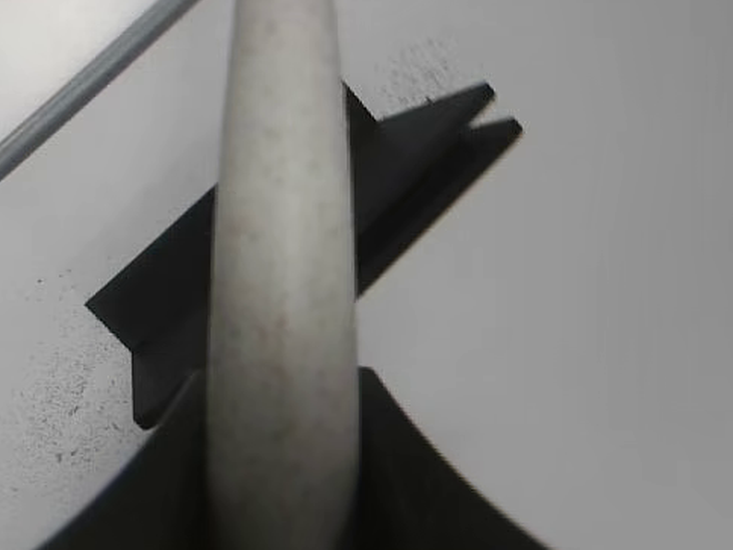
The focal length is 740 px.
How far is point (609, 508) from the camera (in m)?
0.398
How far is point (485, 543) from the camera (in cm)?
7.3
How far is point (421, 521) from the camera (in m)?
0.076
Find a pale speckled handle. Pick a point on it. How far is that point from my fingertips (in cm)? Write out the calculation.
Where the fingertips would meet: at (285, 430), depth ≈ 12.1 cm
Pale speckled handle: at (283, 432), depth ≈ 8.3 cm
Forward = object depth - fingertip depth = 8.3 - 12.1 = -3.8 cm
Right of the fingertips ≈ 0.0 cm
Down from the fingertips ≈ -0.8 cm
Total distance = √(forward² + right² + down²) = √((-3.8)² + 0.0² + (-0.8)²) = 3.9 cm
